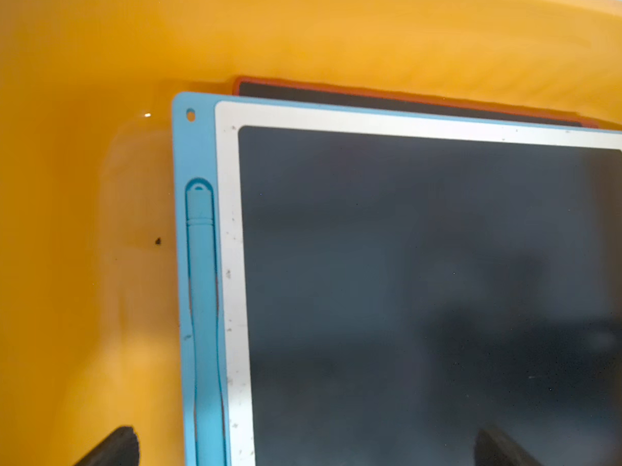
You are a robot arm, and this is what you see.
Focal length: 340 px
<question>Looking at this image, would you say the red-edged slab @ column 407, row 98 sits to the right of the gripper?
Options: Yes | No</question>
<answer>Yes</answer>
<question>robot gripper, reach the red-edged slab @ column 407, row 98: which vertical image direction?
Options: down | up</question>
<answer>up</answer>
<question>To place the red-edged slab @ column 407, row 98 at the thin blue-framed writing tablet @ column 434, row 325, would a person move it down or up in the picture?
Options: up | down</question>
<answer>down</answer>
